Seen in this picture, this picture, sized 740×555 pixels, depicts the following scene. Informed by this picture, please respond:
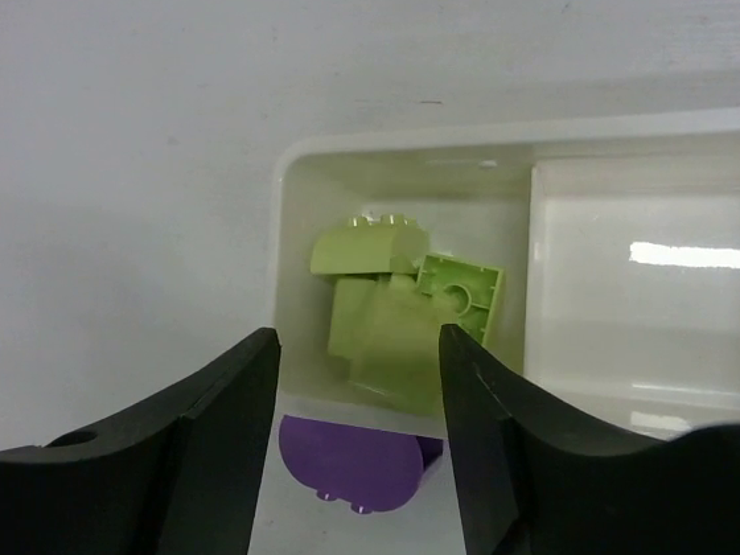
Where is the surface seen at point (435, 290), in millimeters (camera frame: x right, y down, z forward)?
(25, 5, 200)

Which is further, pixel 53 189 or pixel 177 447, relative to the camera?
pixel 53 189

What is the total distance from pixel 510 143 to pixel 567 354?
0.296ft

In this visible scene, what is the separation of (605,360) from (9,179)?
1.223 ft

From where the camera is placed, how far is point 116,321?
301mm

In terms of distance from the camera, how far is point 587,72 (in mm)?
210

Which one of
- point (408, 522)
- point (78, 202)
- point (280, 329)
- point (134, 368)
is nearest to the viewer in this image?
point (280, 329)

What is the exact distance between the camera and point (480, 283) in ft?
0.63

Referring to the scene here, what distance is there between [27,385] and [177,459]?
31.5cm

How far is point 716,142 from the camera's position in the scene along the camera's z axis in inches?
5.73

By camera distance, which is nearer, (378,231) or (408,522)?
(378,231)

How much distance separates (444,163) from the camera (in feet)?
0.60

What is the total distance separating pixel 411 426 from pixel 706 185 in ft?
0.44

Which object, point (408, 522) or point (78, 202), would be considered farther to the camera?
point (78, 202)

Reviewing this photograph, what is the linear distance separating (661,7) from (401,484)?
21.1cm

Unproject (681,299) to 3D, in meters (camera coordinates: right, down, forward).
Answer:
(0.115, 0.008, 0.189)

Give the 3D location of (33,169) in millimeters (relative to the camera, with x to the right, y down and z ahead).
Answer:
(-217, -70, 336)

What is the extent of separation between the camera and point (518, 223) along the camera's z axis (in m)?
0.21

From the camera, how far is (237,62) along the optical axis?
0.911 ft

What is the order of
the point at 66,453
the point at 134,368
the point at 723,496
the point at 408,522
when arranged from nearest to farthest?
the point at 723,496 → the point at 66,453 → the point at 408,522 → the point at 134,368

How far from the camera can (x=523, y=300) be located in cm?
21.1

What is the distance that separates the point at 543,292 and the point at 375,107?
115mm

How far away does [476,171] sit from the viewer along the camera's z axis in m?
0.19
